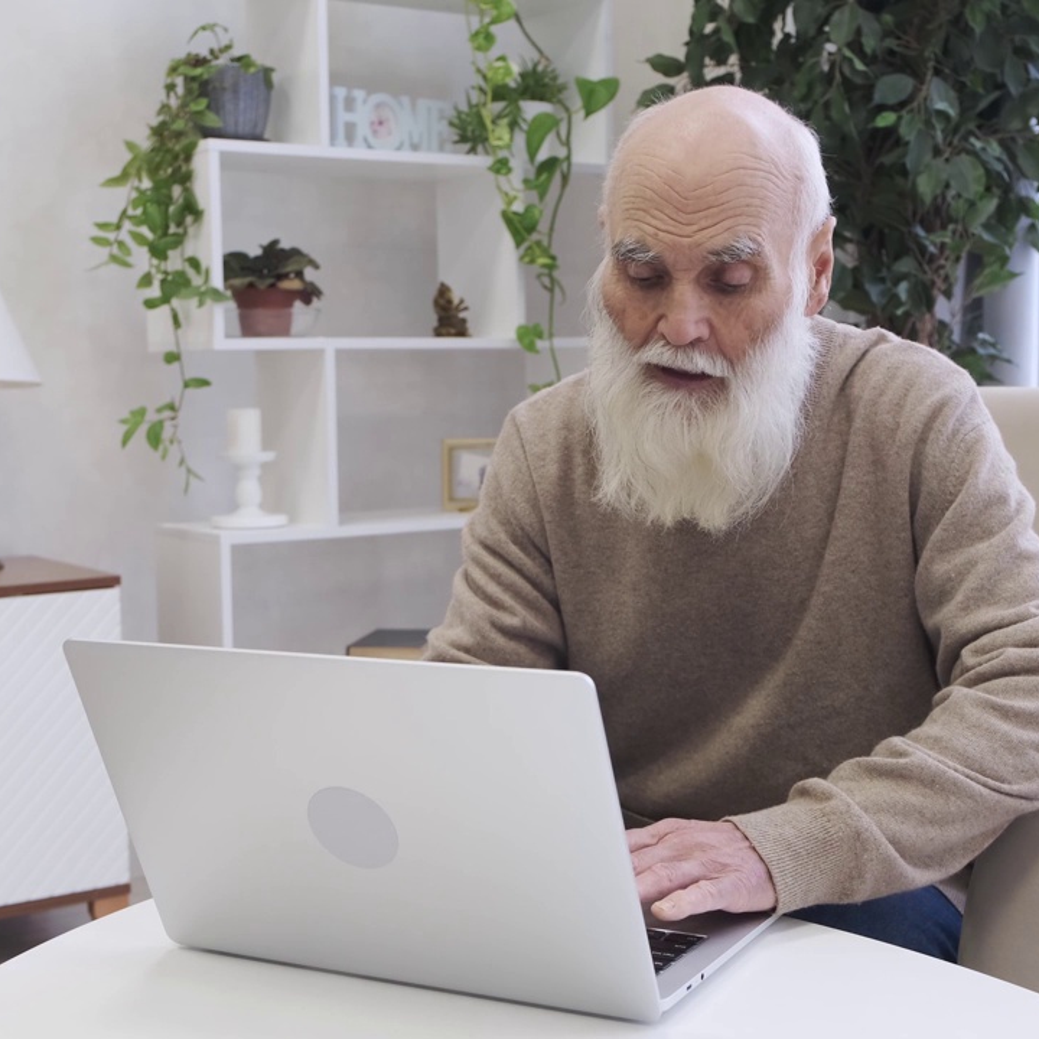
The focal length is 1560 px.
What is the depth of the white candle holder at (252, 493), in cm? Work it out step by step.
Edges: (249, 452), (249, 529)
Actual size ≈ 15.0 cm
Size in pixels = 529 − 452 = 77 px
Distance = focal length × actual size / size in pixels = 1560 × 15.0 / 77 = 303.9 cm
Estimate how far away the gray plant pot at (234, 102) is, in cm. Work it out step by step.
Edges: (236, 64), (236, 139)
Actual size ≈ 14.2 cm
Size in pixels = 139 − 64 = 75 px
Distance = focal length × actual size / size in pixels = 1560 × 14.2 / 75 = 295.4 cm
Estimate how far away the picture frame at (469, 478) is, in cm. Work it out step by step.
Edges: (466, 438), (466, 511)
Actual size ≈ 15.5 cm
Size in pixels = 511 − 438 = 73 px
Distance = focal length × actual size / size in pixels = 1560 × 15.5 / 73 = 331.2 cm
